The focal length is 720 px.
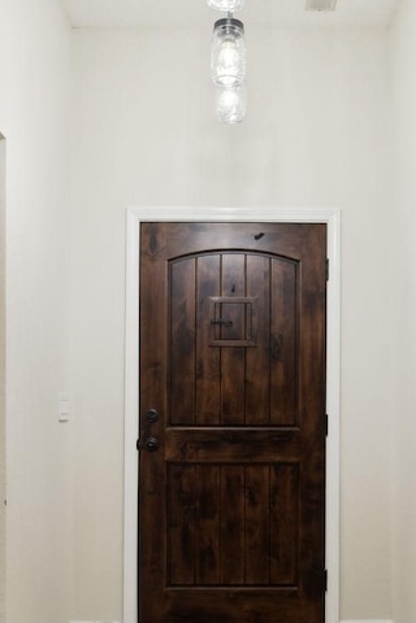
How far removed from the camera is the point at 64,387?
3.43 m

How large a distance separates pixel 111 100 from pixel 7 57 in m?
1.05

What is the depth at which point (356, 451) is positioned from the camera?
3.48 metres

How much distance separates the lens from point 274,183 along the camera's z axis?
3625mm

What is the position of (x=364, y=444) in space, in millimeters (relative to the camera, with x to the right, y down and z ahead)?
(778, 664, 3480)

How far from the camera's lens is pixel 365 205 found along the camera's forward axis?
3.62 m

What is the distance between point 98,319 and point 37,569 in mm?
1247

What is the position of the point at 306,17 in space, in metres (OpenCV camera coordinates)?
(0.48, -1.39, 3.62)

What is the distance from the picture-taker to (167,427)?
349 centimetres

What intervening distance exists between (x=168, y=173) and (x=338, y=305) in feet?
3.49

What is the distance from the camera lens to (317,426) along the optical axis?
3485 mm

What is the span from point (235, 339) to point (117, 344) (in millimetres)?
582

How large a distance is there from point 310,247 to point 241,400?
32.7 inches

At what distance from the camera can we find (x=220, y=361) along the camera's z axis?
3.52m

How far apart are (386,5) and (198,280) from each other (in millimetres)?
1558

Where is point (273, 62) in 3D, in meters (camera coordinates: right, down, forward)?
(0.33, -1.21, 3.71)

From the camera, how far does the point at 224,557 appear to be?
3.42 metres

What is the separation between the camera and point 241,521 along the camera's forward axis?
344 cm
